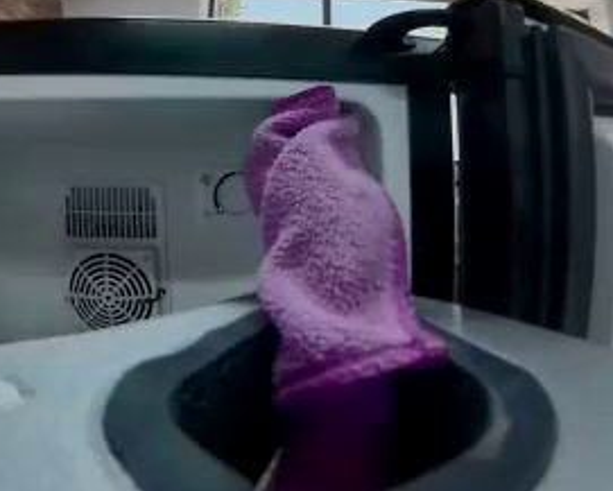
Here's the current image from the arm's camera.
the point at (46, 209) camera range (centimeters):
28
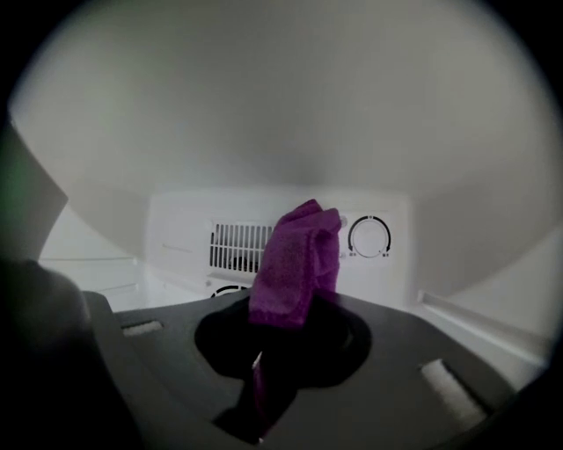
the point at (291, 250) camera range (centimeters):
9
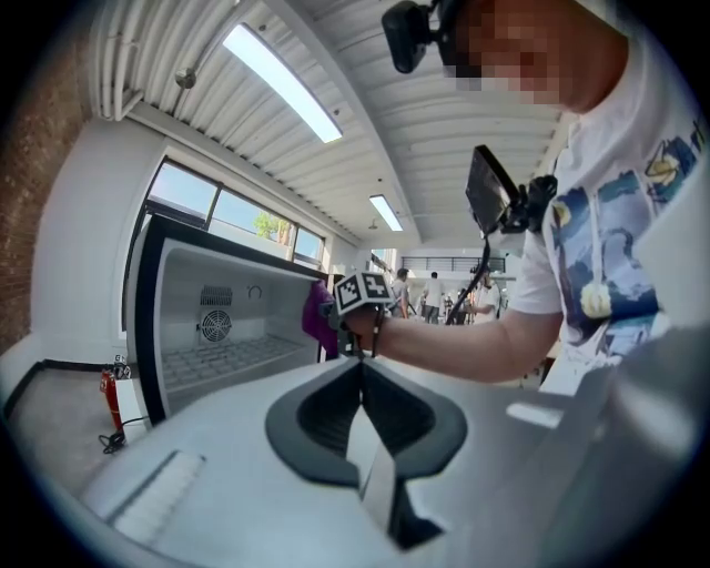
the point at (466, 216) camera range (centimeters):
253
